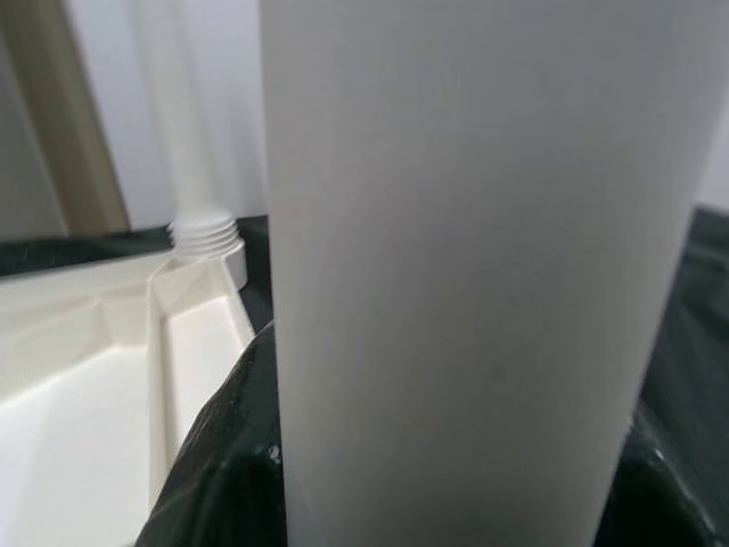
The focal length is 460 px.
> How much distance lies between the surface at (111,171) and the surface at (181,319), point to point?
27.8 cm
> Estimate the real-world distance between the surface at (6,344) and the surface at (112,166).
29.3 cm
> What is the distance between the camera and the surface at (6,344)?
27.8 cm
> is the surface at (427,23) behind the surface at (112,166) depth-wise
No
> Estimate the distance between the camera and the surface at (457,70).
4.5 cm
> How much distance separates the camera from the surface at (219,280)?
36.2 cm
